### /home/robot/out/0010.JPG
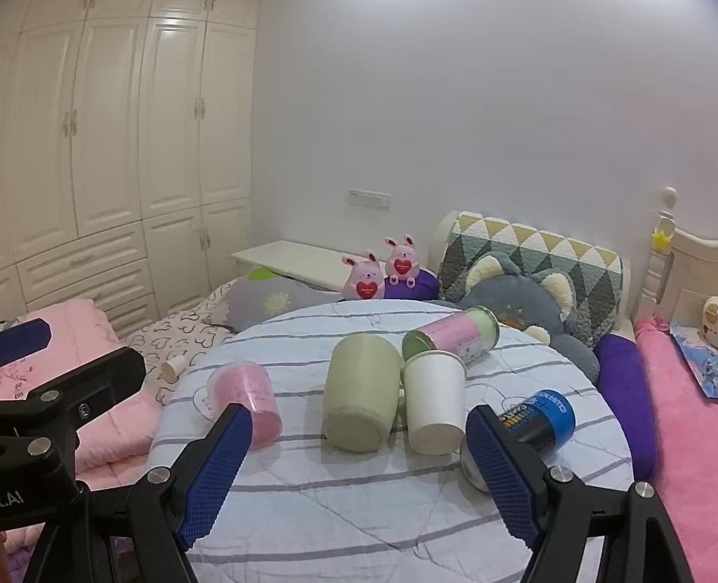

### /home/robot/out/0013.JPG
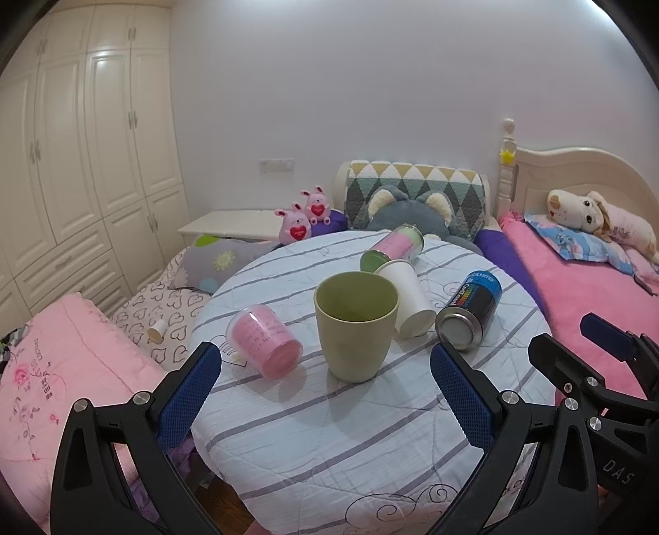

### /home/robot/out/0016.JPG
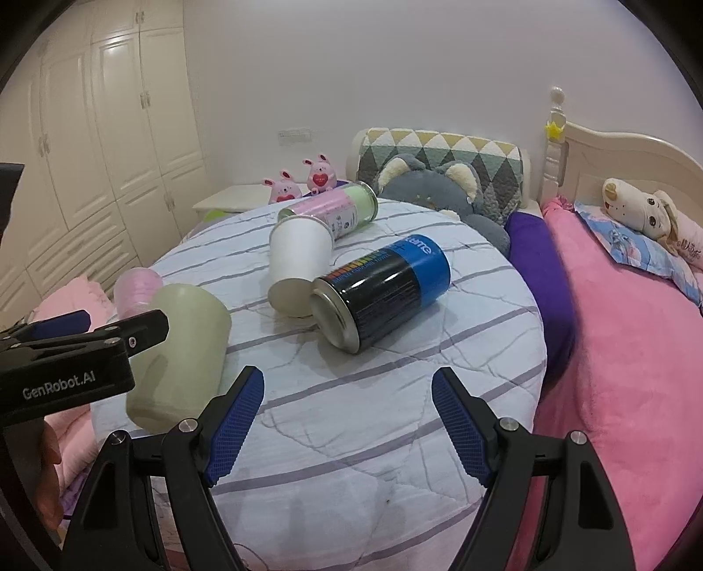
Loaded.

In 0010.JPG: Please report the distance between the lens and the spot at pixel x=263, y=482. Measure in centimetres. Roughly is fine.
24 cm

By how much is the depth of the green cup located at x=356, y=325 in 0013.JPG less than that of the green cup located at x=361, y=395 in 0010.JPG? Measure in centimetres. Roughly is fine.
8 cm

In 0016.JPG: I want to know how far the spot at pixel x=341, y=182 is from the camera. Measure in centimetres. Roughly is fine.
102 cm

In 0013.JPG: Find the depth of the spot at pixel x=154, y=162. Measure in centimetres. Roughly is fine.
144 cm

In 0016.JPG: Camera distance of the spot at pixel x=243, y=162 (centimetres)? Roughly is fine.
151 cm

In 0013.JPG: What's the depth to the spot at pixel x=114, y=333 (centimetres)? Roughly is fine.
60 cm

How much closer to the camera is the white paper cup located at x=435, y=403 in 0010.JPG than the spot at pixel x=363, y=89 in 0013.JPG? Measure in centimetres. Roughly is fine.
73 cm

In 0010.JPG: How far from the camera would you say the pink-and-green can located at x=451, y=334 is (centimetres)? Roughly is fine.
38 cm

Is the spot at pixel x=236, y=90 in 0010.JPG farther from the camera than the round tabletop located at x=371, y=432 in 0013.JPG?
yes

